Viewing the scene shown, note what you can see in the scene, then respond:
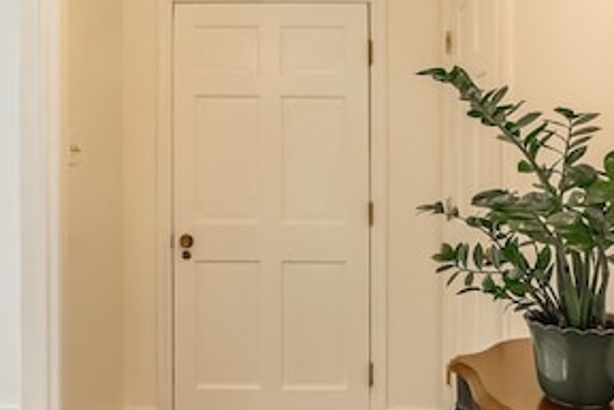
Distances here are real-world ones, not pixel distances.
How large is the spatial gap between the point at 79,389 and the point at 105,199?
2.79 feet

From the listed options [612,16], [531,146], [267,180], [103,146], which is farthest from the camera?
[267,180]

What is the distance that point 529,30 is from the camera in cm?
241

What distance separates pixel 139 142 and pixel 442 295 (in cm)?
159

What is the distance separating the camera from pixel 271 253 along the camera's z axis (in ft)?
11.1

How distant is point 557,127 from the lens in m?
2.19

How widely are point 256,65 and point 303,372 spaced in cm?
148

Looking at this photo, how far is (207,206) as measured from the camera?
132 inches

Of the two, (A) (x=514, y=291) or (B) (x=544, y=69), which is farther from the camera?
(B) (x=544, y=69)

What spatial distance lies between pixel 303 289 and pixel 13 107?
1649 millimetres

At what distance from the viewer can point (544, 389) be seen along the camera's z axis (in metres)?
1.44

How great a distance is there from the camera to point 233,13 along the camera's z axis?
3372mm

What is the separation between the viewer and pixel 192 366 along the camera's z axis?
3330 millimetres

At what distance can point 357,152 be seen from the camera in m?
3.44

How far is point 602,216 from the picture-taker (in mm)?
1284

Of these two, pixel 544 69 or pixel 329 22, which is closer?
pixel 544 69

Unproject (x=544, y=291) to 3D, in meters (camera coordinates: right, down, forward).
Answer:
(0.45, 0.17, 1.46)

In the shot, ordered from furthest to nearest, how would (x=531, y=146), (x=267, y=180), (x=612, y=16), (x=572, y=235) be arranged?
(x=267, y=180) > (x=612, y=16) > (x=531, y=146) > (x=572, y=235)

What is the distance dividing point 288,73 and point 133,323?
1.40 m

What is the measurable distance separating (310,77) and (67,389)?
73.7 inches

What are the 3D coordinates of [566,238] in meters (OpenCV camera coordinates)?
(0.43, 0.06, 1.28)

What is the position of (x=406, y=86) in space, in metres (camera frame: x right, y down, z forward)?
(0.44, -0.55, 3.47)

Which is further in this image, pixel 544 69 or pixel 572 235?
pixel 544 69
